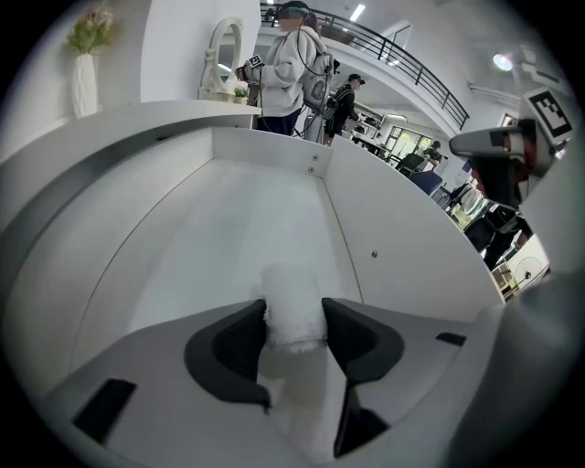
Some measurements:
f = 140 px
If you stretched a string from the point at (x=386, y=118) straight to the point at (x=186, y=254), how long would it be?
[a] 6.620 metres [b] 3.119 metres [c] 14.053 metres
a
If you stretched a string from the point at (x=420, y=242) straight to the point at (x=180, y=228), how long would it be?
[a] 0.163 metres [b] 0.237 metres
b
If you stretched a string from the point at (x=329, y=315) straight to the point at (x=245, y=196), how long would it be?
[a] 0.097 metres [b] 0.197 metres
b
